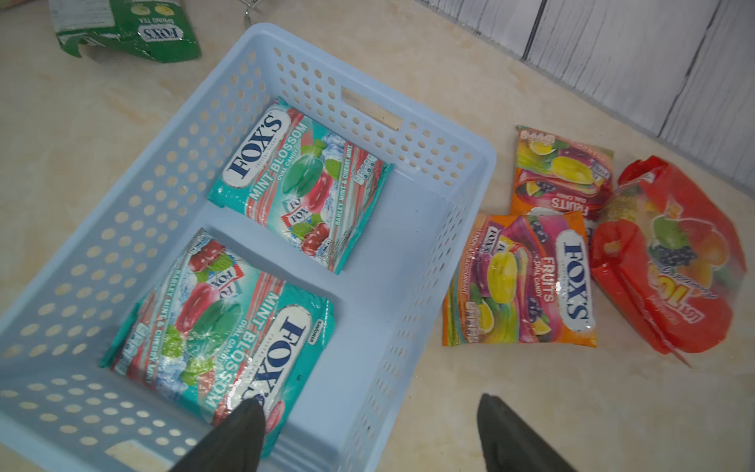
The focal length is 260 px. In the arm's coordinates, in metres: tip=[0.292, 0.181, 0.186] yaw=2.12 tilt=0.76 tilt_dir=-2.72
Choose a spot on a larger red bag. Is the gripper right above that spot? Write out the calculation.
Larger red bag: at (667, 264)
Spot straight below the gripper: (352, 360)
Error right in the image ≈ 0.303 m
Error up in the image ≈ 0.088 m
Image right, in the arm's axes = (cos(yaw), sin(yaw)) = (cos(2.12), sin(2.12)) = (-0.522, 0.853)
Image up, in the arm's axes = (-sin(yaw), cos(yaw)) = (-0.853, -0.522)
Move = error right · image right + error up · image up = 0.303 · (-0.522, 0.853) + 0.088 · (-0.853, -0.522) = (-0.233, 0.213) m
Goal = tip + move = (0.292, 0.181) + (-0.233, 0.213) = (0.059, 0.394) m
Distance to move = √((-0.233)² + 0.213²) = 0.316 m
Lined up (within 0.02 m)? 0.316 ≥ 0.02, so no
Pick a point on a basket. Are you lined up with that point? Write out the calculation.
Basket: at (80, 418)
Spot straight below the gripper: (352, 360)
Error right in the image ≈ -0.182 m
Error up in the image ≈ -0.028 m
Image right, in the arm's axes = (cos(yaw), sin(yaw)) = (cos(2.12), sin(2.12)) = (-0.522, 0.853)
Image up, in the arm's axes = (-sin(yaw), cos(yaw)) = (-0.853, -0.522)
Move = error right · image right + error up · image up = -0.182 · (-0.522, 0.853) + (-0.028) · (-0.853, -0.522) = (0.119, -0.141) m
Goal = tip + move = (0.292, 0.181) + (0.119, -0.141) = (0.411, 0.040) m
Distance to move = √(0.119² + (-0.141)²) = 0.185 m
Lined up (within 0.02 m)? 0.185 ≥ 0.02, so no
